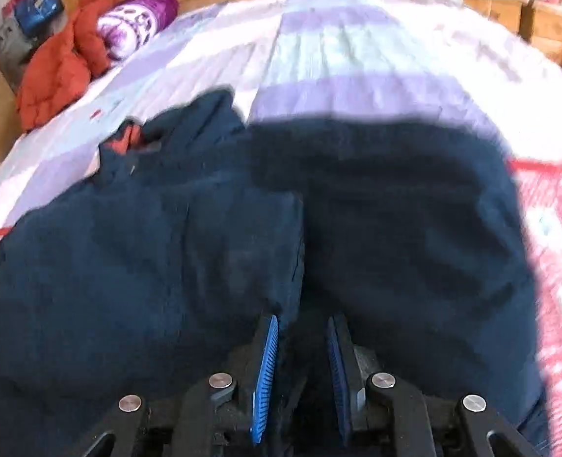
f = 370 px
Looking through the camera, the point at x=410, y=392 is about 6 centimetres away.
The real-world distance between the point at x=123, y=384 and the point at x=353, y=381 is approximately 10 centimetres.
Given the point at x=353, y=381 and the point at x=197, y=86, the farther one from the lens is the point at x=197, y=86.
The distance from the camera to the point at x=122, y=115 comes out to 56 centimetres.
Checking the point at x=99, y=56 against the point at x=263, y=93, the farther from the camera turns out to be the point at x=99, y=56.
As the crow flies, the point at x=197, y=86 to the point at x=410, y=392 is 57 centimetres.
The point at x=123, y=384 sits 12 centimetres from the camera.
